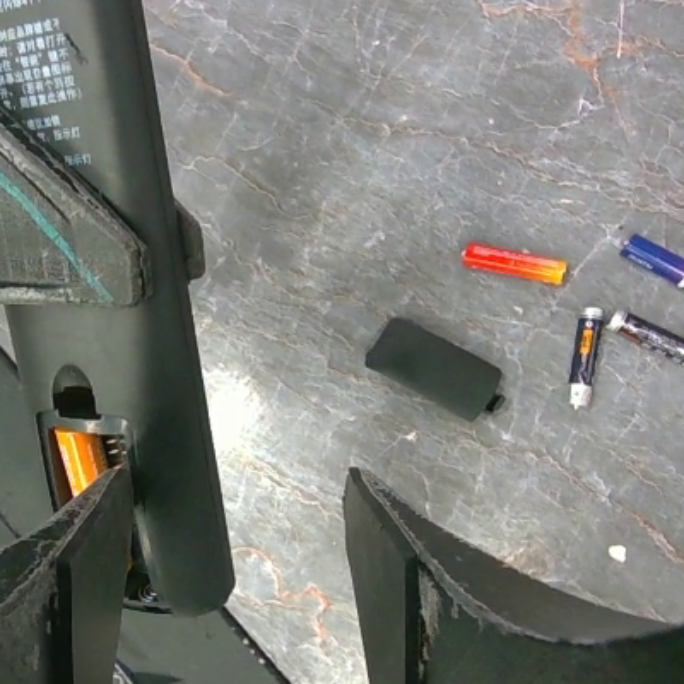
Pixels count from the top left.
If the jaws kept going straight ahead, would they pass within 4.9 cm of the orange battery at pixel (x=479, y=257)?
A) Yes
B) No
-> B) No
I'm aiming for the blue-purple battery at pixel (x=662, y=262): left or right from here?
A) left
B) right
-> B) right
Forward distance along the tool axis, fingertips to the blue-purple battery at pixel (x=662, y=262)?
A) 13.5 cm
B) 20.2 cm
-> A) 13.5 cm
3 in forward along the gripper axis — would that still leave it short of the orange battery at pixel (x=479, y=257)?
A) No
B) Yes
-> B) Yes
